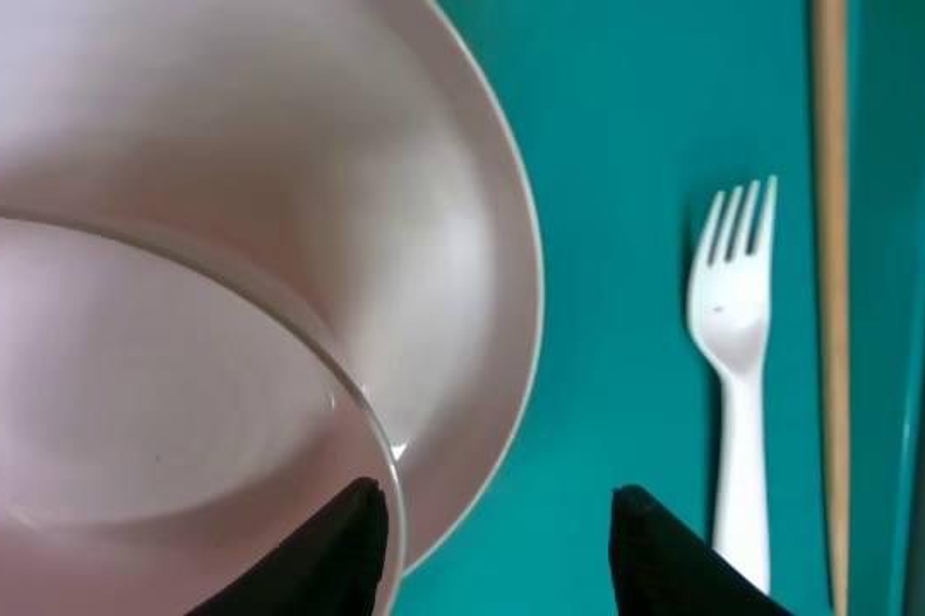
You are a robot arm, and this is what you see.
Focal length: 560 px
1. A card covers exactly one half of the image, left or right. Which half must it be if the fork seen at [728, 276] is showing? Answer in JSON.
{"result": "left"}
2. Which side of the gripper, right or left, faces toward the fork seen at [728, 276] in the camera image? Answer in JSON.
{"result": "right"}
